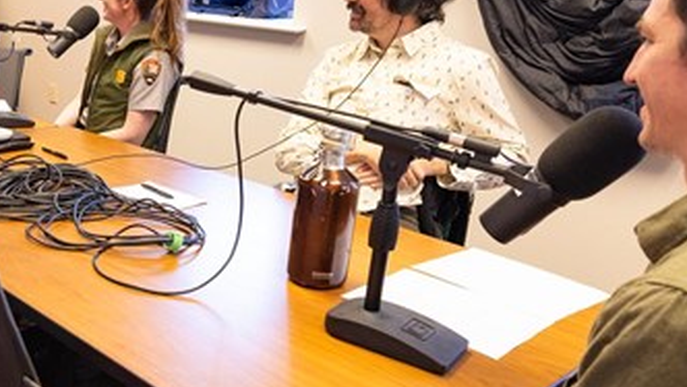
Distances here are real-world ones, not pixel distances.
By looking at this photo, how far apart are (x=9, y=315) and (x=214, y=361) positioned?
1.00 feet

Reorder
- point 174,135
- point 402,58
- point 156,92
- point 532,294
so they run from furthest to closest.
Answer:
point 174,135 → point 156,92 → point 402,58 → point 532,294

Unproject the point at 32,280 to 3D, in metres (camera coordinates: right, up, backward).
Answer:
(-0.53, -0.15, -1.21)

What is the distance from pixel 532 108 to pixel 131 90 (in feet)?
4.51

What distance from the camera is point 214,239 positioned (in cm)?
148

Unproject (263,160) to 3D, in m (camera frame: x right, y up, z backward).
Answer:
(-0.38, 0.16, -3.43)

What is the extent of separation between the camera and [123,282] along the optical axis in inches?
48.5

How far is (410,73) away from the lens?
1894mm

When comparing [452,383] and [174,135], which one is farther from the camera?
[174,135]

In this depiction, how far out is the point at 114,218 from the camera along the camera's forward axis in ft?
5.05

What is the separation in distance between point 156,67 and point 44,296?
135 centimetres

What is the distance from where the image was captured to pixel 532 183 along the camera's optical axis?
92 cm

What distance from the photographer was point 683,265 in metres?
0.71

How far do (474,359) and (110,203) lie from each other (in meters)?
0.89

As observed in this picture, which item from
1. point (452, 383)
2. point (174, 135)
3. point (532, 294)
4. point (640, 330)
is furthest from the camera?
point (174, 135)

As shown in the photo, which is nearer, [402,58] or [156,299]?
[156,299]

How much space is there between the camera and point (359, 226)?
64.8 inches

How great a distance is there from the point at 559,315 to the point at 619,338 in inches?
23.9

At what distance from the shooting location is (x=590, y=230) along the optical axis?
2.56 meters

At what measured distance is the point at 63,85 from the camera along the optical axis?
4371 millimetres

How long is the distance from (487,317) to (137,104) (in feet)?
5.03

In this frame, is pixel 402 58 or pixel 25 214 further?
pixel 402 58

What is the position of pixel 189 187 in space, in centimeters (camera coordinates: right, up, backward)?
(-39, 2, -182)
